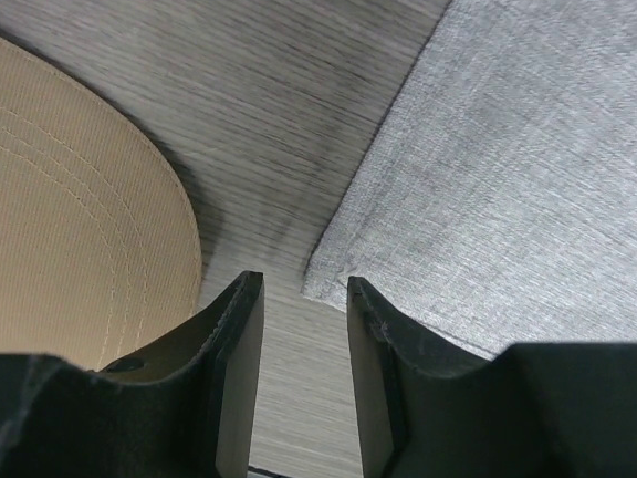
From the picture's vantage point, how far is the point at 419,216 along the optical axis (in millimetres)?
150

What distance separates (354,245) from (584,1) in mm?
97

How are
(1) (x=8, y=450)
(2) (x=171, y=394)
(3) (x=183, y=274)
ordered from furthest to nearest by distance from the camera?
(3) (x=183, y=274) → (2) (x=171, y=394) → (1) (x=8, y=450)

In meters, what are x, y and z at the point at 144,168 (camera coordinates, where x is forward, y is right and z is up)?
(0.137, -0.056, 0.022)

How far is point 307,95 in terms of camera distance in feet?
0.426

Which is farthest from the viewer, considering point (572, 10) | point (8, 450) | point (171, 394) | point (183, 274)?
point (183, 274)

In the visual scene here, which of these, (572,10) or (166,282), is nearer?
(572,10)

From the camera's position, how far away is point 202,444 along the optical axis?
0.226ft

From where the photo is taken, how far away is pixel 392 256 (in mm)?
159

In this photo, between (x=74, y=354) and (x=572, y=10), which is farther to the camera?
(x=74, y=354)

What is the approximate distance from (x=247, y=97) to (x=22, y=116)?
6.6cm

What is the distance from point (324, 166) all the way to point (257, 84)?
0.033 meters

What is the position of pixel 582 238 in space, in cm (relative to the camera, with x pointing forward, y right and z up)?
(15.2, 9.2, 0.0)

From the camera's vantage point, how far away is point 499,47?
120 millimetres

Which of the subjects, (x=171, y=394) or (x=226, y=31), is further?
(x=226, y=31)

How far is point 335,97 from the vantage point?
13.0 cm

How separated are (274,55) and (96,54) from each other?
53 mm

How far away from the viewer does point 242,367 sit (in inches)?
4.24

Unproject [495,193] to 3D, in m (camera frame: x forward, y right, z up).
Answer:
(0.144, 0.059, 0.015)

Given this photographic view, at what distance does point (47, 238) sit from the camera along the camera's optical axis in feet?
0.445

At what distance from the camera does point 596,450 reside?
0.030 m

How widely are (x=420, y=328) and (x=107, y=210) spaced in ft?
0.336

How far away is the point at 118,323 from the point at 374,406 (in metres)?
0.100
